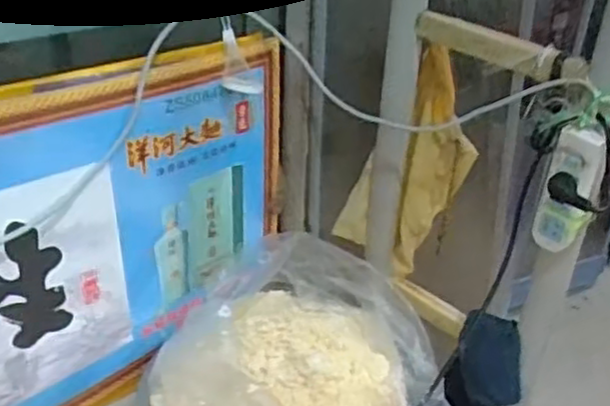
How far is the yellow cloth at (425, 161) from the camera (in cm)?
113.2
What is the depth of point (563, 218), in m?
0.87
